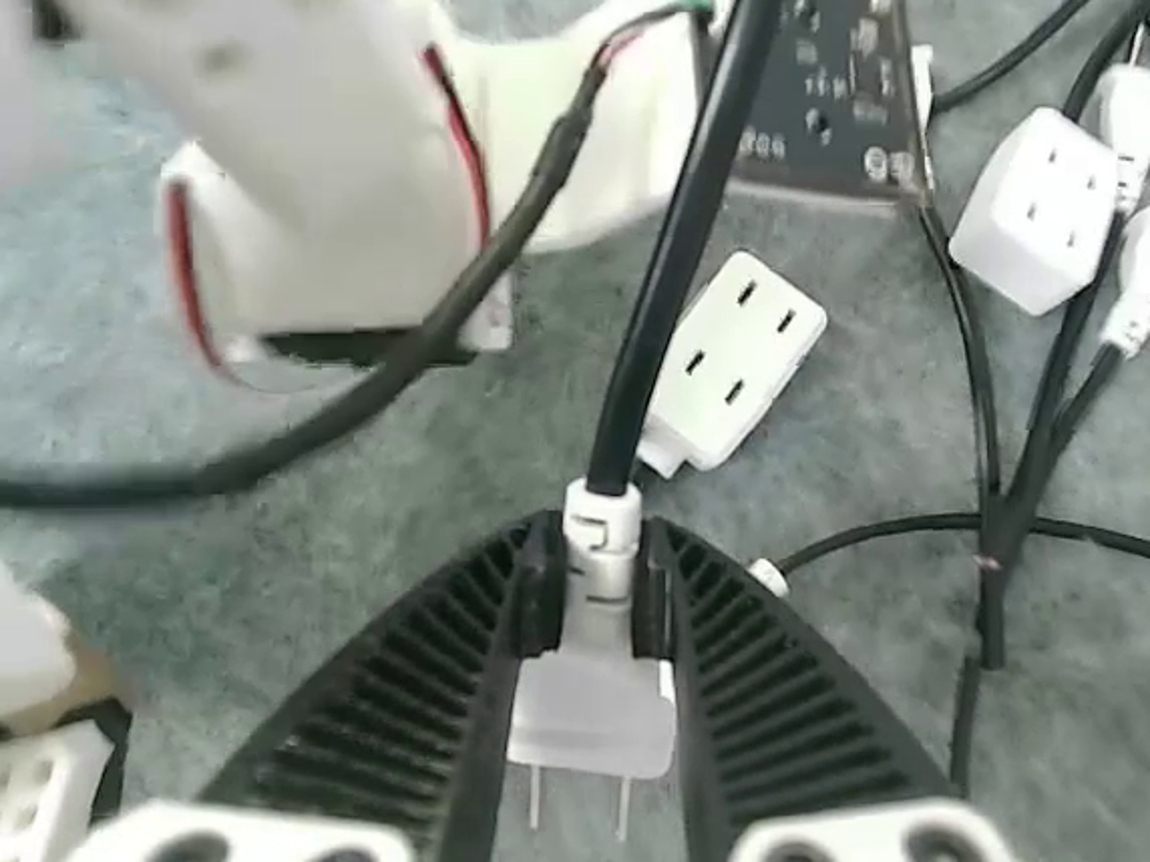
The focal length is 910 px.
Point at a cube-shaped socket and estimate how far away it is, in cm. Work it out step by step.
Location: (1036, 207)
Opposite edges: (993, 290), (1094, 140)
Span in the image = √((1094 - 993)² + (290 - 140)²) = 181 px
True span ≈ 4.5 cm
Distance = focal length × true span / span in the image = 910 × 4.5 / 181 = 22.6 cm
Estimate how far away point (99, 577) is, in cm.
24.0
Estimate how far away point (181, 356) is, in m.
0.25
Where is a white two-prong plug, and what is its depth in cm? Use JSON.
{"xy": [588, 706], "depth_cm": 13.1}
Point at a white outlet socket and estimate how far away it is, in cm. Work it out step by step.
Location: (734, 358)
Opposite edges: (647, 465), (785, 282)
Span in the image = √((785 - 647)² + (465 - 282)²) = 229 px
True span ≈ 5.8 cm
Distance = focal length × true span / span in the image = 910 × 5.8 / 229 = 23.0 cm
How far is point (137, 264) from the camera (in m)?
0.25
